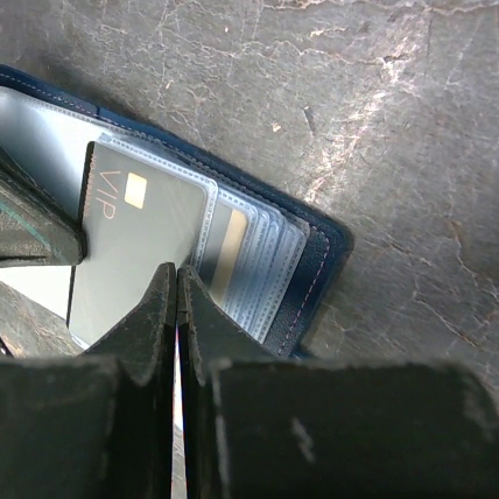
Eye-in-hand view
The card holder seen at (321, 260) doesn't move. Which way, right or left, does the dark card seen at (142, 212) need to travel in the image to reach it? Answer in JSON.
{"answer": "right"}
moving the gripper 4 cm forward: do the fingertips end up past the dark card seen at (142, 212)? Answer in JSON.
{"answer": true}
